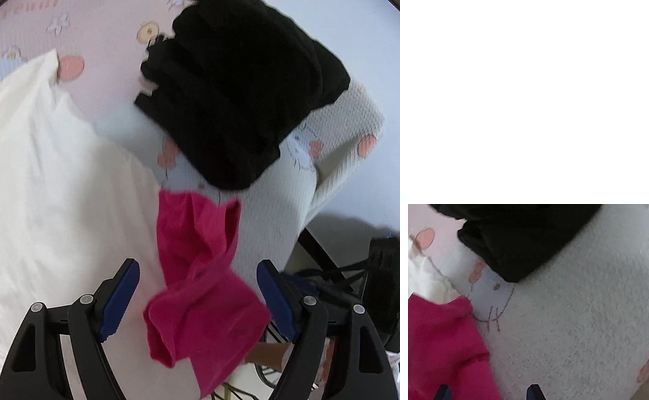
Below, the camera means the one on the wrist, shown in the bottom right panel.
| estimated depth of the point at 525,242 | 20 centimetres |
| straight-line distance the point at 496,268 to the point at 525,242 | 4 centimetres |
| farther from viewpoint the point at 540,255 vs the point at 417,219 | the point at 417,219 |
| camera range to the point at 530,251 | 20 centimetres |
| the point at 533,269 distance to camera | 19 centimetres |
